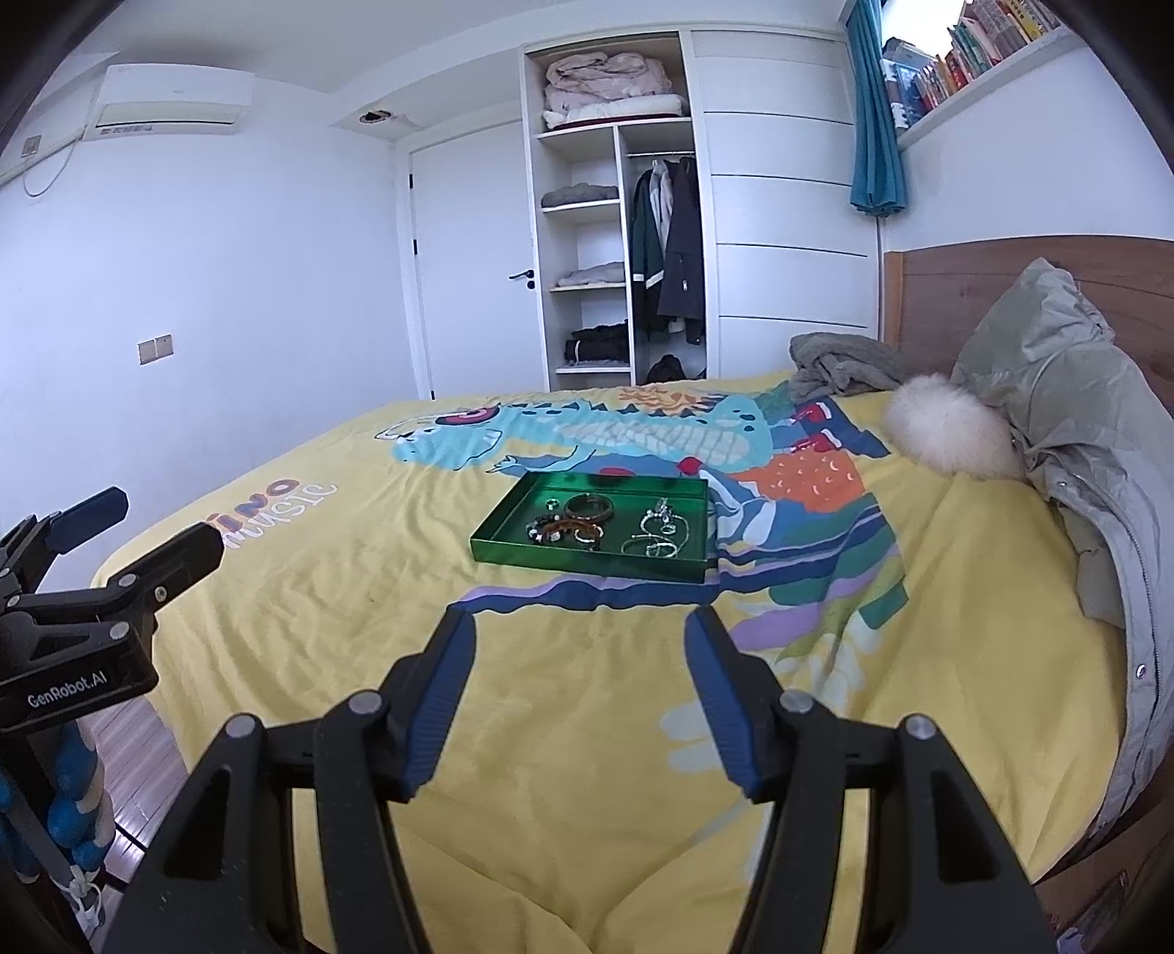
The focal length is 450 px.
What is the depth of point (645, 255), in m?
1.72
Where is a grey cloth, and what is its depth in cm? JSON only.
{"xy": [829, 362], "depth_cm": 90.3}
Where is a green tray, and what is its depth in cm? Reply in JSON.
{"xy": [499, 541], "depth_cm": 56.4}
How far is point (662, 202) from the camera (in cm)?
160.3
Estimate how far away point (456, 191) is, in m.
2.19
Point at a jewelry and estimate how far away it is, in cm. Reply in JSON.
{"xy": [593, 508], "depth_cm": 68.9}
